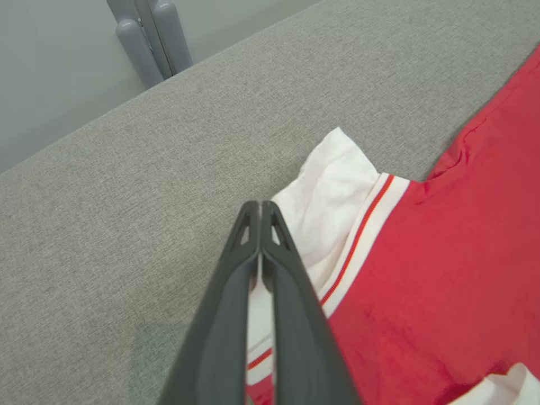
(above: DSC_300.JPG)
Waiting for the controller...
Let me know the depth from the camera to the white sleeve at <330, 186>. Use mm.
about 185 millimetres
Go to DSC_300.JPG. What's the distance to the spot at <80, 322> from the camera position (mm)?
about 165 millimetres
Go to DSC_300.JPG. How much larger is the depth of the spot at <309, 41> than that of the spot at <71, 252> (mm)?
about 81 millimetres
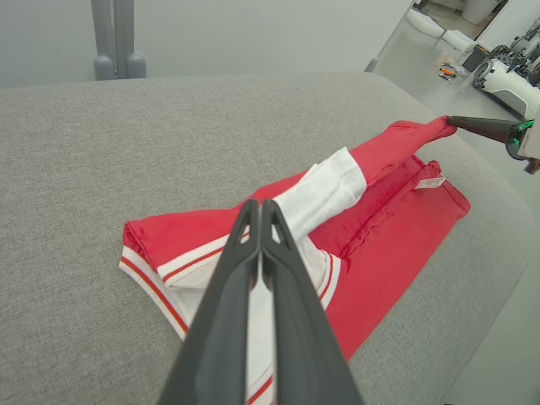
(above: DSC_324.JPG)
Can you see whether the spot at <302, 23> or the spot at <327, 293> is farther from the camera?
the spot at <302, 23>
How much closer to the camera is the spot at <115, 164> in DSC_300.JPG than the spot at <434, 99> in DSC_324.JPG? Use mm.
1630 millimetres
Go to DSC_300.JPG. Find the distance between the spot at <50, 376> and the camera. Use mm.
about 155 millimetres
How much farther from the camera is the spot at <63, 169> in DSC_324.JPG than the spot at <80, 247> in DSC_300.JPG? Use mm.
49 millimetres
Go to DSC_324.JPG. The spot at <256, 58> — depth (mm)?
about 784 millimetres
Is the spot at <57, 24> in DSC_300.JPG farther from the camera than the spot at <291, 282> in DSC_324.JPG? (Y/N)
Y
